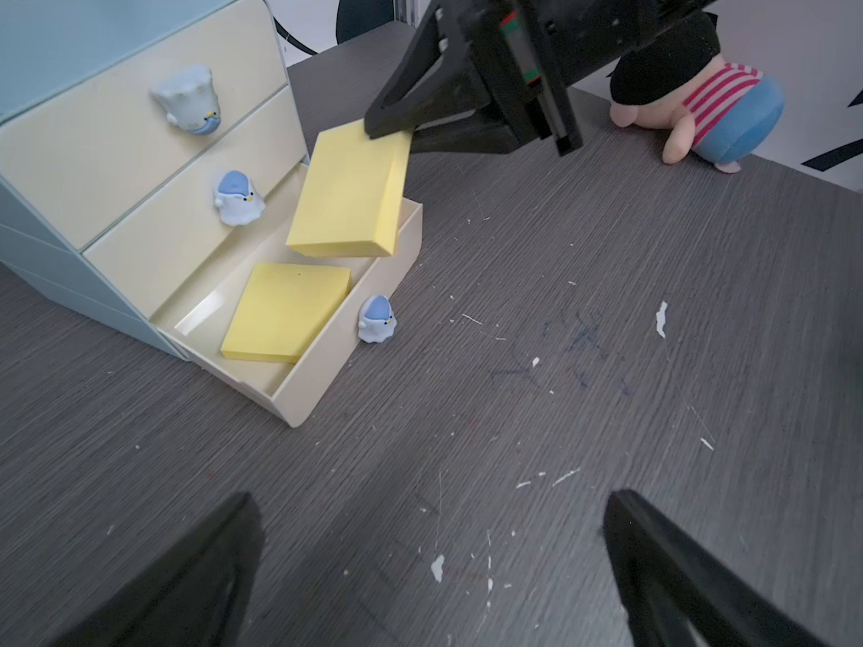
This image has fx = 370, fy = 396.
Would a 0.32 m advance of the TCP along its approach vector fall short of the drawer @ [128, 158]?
No.
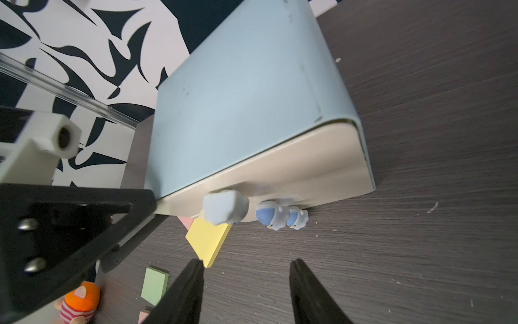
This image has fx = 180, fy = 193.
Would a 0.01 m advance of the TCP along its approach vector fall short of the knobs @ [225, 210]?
Yes.
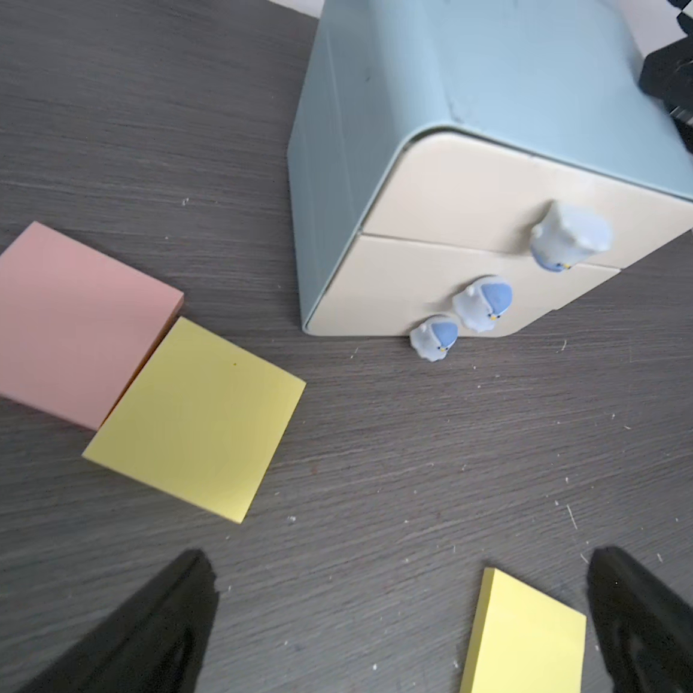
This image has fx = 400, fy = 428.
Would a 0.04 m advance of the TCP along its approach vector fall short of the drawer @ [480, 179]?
Yes.
